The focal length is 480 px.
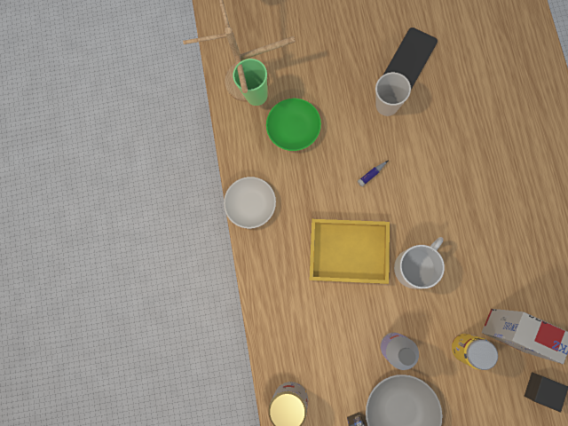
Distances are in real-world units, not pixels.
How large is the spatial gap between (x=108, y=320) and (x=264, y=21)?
123.1cm

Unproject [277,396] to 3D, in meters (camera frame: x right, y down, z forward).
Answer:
(-0.013, 0.353, 0.921)

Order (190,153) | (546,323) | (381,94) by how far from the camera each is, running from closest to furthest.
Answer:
(546,323)
(381,94)
(190,153)

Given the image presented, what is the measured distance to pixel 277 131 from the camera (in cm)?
111.4

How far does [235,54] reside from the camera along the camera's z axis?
39.34 inches

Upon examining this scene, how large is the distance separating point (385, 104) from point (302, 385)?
62.9 centimetres

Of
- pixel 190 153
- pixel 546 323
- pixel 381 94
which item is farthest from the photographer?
pixel 190 153

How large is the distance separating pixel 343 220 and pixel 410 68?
1.298ft

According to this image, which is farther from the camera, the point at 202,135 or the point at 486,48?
the point at 202,135

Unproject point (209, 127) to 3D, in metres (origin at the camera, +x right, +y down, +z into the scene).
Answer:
(-0.295, -0.337, 1.885)

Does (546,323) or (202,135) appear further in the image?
(202,135)

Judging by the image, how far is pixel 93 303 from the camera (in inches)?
71.19

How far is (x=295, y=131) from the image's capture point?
3.651 ft

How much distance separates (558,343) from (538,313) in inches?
7.11

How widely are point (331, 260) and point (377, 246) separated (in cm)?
10.7

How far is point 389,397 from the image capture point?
39.47 inches

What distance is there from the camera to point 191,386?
5.677 feet

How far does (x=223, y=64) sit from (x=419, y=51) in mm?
467

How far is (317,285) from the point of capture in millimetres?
1056

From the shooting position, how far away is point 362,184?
42.07 inches

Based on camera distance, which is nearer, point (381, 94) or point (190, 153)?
point (381, 94)

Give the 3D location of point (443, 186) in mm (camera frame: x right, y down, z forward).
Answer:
(358, -59, 1069)

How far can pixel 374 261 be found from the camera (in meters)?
1.05
